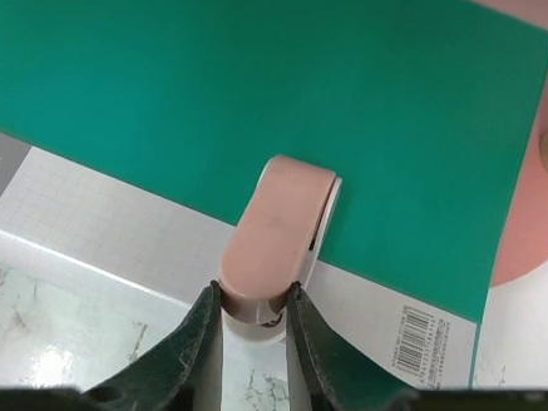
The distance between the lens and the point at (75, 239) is 7.0 inches.
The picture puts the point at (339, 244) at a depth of 7.6 inches.
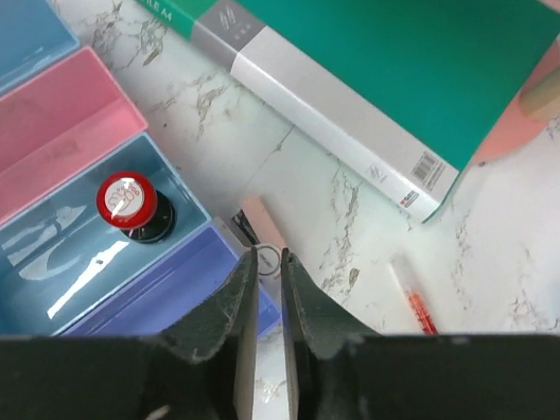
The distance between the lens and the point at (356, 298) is 12.9 inches.
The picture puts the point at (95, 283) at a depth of 12.3 inches.
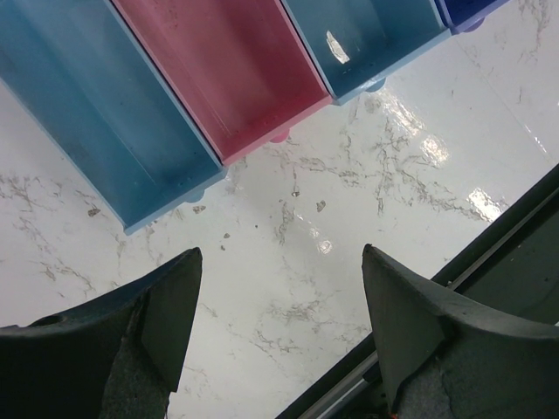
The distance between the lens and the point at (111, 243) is 11.4 inches.
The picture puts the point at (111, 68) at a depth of 9.6 inches.
